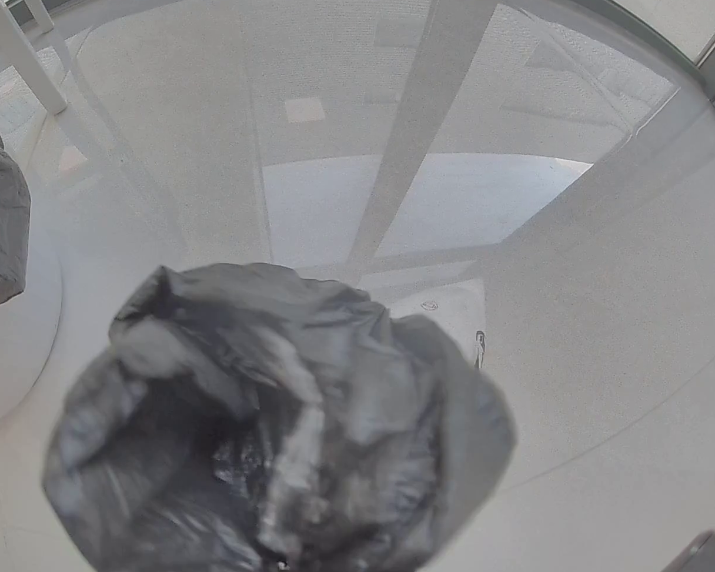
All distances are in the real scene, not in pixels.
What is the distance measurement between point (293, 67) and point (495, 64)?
0.279 metres

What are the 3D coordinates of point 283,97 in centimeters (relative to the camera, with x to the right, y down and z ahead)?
(-6.9, -20.0, 28.6)

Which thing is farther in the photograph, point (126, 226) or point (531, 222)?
point (531, 222)

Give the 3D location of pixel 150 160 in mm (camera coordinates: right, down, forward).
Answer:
(-196, -128, 241)

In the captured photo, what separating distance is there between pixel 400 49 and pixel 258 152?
9.85 inches

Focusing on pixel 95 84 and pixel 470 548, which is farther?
pixel 95 84

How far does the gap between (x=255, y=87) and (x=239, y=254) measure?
20.2 centimetres

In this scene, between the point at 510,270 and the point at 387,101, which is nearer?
the point at 510,270

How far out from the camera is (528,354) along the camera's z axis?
0.760 ft

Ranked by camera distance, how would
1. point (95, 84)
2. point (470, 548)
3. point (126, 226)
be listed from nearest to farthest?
point (470, 548) < point (126, 226) < point (95, 84)

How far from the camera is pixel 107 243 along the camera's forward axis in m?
0.209

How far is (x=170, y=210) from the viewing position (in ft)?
0.748

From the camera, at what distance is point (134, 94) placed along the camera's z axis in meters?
0.264

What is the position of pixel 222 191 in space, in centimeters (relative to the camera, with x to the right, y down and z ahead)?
(-11.4, -8.5, 24.2)

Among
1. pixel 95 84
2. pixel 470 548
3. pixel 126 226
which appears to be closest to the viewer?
pixel 470 548

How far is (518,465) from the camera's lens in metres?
0.202

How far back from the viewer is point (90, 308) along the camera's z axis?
0.184 m

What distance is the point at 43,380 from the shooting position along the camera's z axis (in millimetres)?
153

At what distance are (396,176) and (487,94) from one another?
198mm

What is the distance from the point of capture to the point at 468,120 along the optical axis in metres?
0.314

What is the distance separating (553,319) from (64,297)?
422 millimetres

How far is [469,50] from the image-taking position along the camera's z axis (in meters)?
0.367

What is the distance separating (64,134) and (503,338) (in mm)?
509
